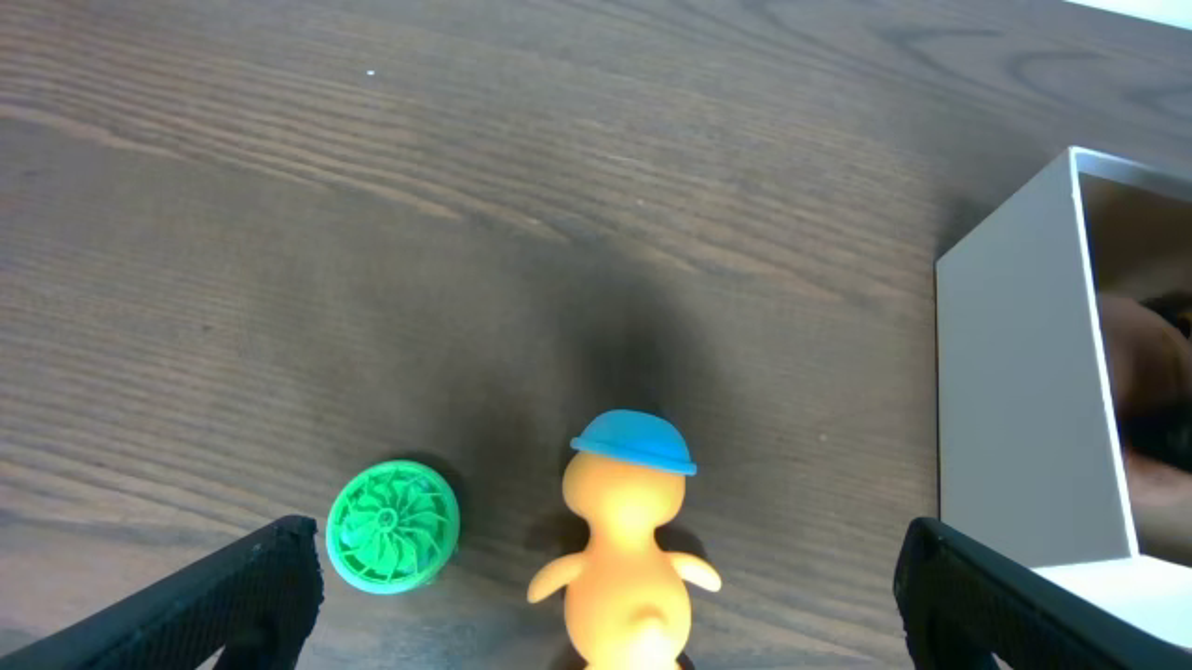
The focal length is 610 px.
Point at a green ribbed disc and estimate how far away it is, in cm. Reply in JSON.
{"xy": [393, 525], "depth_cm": 24.1}
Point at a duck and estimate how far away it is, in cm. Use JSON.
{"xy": [634, 540], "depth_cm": 24.0}
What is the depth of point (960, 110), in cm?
42.6
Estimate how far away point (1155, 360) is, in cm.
25.7
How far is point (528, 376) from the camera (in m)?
0.303
